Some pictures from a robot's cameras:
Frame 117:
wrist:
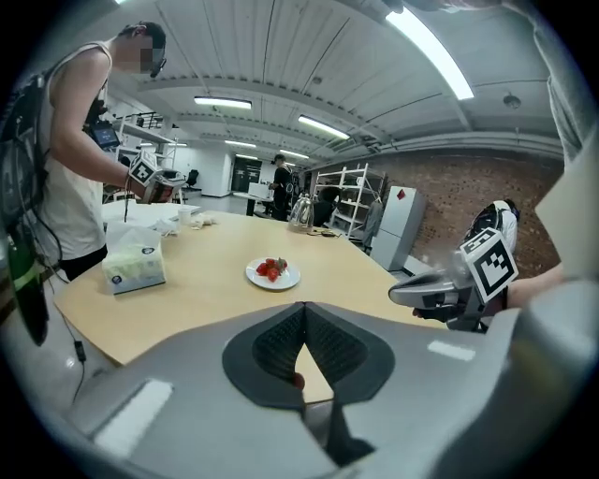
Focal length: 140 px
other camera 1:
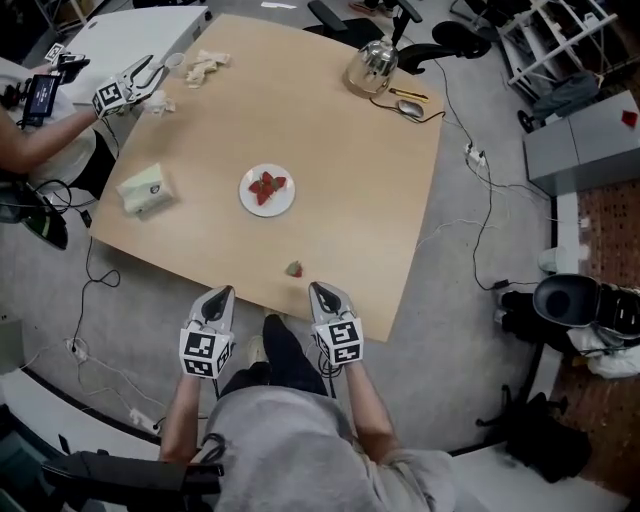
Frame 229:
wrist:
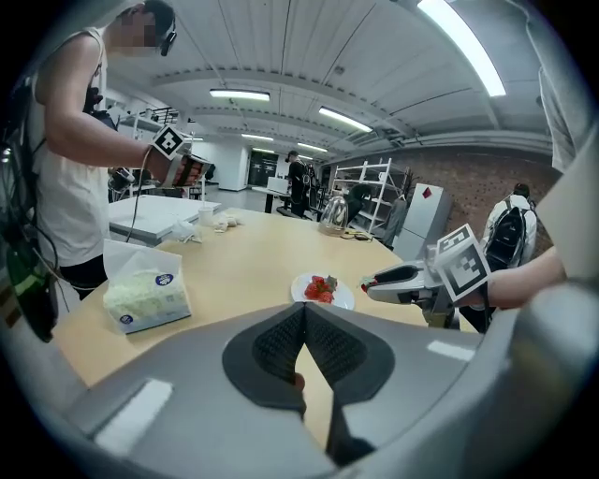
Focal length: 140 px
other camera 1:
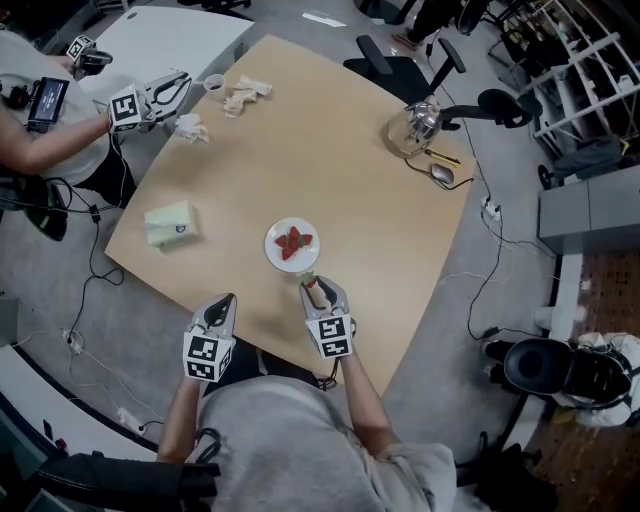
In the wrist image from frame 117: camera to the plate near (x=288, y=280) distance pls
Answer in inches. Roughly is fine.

15 inches.

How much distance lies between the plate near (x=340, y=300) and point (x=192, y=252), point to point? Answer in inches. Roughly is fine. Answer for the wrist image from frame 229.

17 inches.

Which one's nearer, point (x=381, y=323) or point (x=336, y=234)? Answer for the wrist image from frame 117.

Point (x=381, y=323).

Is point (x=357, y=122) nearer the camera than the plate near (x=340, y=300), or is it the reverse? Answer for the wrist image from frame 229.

The plate near (x=340, y=300).

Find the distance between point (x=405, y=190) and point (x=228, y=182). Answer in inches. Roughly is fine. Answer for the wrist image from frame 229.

230 inches.

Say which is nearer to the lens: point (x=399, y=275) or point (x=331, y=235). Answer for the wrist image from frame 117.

Point (x=331, y=235).

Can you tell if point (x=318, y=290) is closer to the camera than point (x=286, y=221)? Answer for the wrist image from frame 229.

Yes.

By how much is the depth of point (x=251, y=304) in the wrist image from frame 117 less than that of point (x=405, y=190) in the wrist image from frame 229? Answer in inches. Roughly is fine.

91 inches.

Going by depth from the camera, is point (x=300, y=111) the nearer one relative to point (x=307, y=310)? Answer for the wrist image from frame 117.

No.

